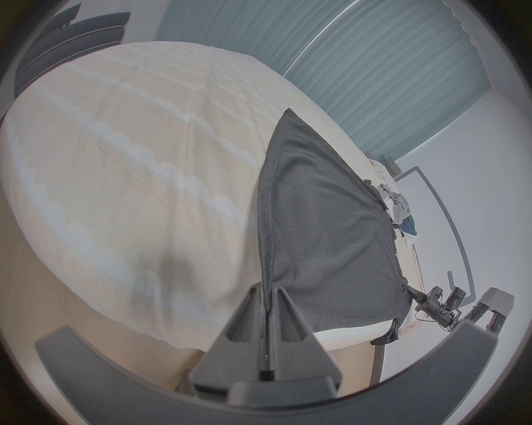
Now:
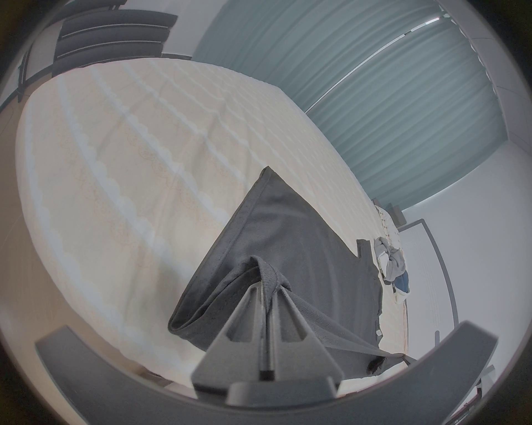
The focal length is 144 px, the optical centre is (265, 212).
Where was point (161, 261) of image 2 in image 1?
[199, 202]
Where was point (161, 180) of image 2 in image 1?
[175, 128]
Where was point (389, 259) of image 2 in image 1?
[394, 203]
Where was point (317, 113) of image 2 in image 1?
[294, 75]
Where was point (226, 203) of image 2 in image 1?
[246, 145]
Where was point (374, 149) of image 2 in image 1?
[358, 103]
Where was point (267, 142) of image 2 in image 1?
[261, 98]
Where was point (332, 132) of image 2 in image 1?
[313, 92]
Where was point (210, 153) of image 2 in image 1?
[215, 105]
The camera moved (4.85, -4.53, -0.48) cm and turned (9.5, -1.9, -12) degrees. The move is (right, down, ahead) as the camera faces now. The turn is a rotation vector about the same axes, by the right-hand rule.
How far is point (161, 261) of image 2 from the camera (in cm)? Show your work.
Same point in image 1: (199, 202)
Lens distortion: too large to triangulate
Depth ≈ 10.9 cm
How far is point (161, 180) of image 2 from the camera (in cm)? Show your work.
Same point in image 1: (175, 128)
Lens distortion: too large to triangulate
Depth ≈ 13.9 cm
